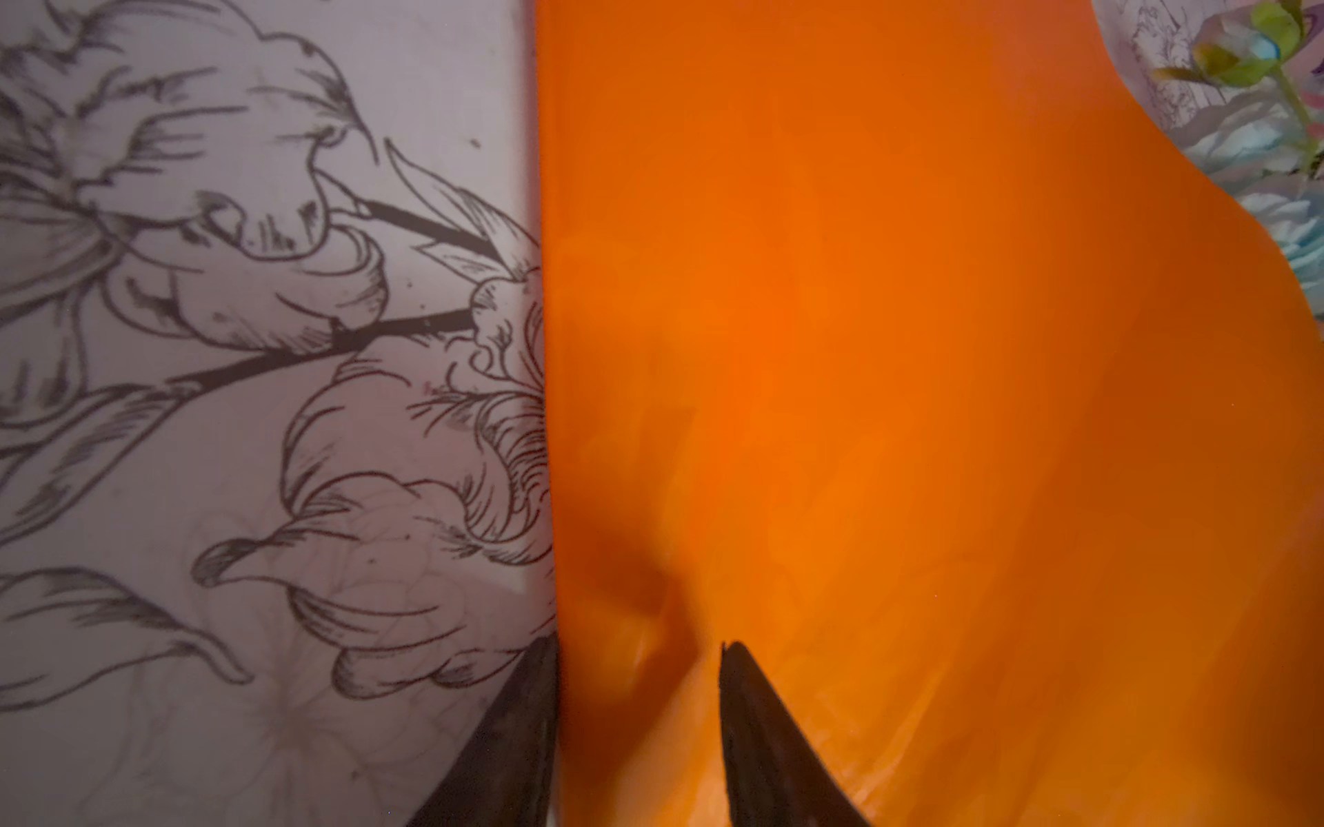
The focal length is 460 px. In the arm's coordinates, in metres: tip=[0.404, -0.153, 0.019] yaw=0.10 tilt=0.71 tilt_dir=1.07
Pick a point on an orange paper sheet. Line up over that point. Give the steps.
Orange paper sheet: at (935, 357)
Going straight down, the gripper lands at: (627, 667)
Gap right in the picture ≈ 0.096 m
Gap up in the picture ≈ 0.068 m
Picture right, in the arm's axes = (cos(yaw), sin(yaw)) = (cos(0.10), sin(0.10)) = (0.995, 0.100)
Picture up, in the arm's axes = (-sin(yaw), cos(yaw)) = (-0.100, 0.995)
Move = gap right · picture right + gap up · picture up = 0.096 · (0.995, 0.100) + 0.068 · (-0.100, 0.995) = (0.089, 0.077) m
New position = tip + move = (0.404, -0.153) + (0.089, 0.077) = (0.493, -0.076) m
Distance to move = √(0.089² + 0.077²) = 0.118 m
Lined up before moving (within 0.02 m)? 0.118 ≥ 0.02, so no
